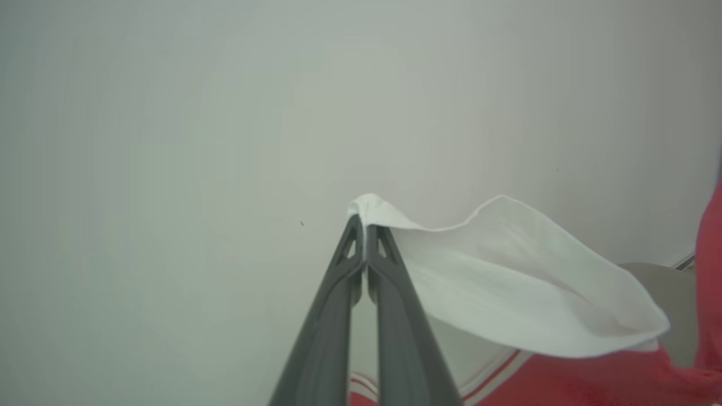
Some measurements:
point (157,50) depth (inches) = 13.4
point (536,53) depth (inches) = 21.6
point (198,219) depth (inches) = 15.5
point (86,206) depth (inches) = 13.5
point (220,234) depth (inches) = 16.0
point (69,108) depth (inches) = 12.5
